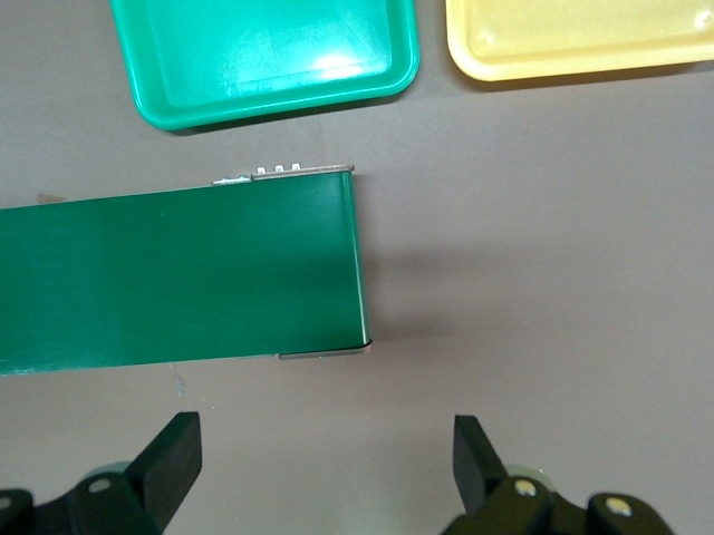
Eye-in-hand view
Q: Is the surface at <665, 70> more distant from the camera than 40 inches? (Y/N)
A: N.
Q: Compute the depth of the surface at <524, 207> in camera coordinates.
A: The depth is 16.1 inches.
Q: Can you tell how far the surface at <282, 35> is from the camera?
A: Looks like 15.1 inches.
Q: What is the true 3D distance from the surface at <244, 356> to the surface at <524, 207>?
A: Close to 11.5 inches.
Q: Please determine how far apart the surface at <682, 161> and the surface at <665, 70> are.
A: Somewhere around 3.2 inches.
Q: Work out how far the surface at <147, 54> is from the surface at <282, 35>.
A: Looks like 4.8 inches.
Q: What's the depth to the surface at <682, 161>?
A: I'd estimate 15.5 inches.
